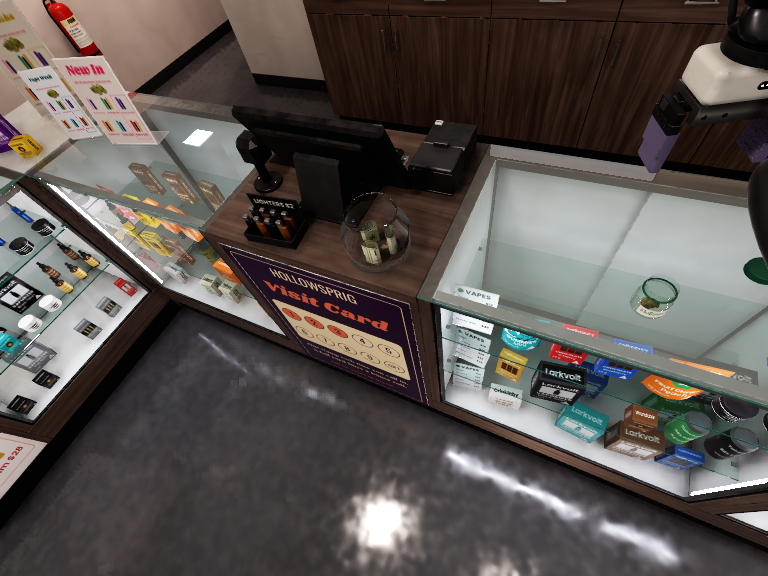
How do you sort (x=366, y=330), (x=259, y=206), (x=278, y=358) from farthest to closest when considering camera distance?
(x=278, y=358) > (x=366, y=330) > (x=259, y=206)

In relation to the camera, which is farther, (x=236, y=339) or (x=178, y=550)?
(x=236, y=339)

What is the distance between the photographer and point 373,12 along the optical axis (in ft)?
7.122

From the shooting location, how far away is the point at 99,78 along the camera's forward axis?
3.915 ft

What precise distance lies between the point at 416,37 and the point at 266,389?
7.011 ft

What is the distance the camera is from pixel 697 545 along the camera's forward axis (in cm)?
128.3

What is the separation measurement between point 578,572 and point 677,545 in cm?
35.5

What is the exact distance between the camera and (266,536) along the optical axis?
1.496m

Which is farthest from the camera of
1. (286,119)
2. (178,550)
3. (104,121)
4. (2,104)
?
(2,104)

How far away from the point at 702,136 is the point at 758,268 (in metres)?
1.724

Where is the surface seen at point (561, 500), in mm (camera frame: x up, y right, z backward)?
(-804, 672, -1412)

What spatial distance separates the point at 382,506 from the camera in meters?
1.491

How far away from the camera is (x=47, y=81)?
51.16 inches

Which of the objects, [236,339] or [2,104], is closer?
[236,339]

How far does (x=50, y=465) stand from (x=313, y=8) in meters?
2.872

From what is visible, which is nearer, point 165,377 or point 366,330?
point 366,330

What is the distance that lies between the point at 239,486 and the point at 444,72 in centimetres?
247.9

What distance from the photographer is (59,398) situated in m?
1.724

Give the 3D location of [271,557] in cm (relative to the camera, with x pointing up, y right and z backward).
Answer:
(-105.0, -43.8, -145.4)

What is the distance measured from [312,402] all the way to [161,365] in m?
0.904

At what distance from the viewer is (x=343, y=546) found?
143.8 cm

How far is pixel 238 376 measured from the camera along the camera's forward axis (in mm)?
1907

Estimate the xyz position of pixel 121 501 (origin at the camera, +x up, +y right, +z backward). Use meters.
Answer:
(-0.947, -1.165, -1.656)
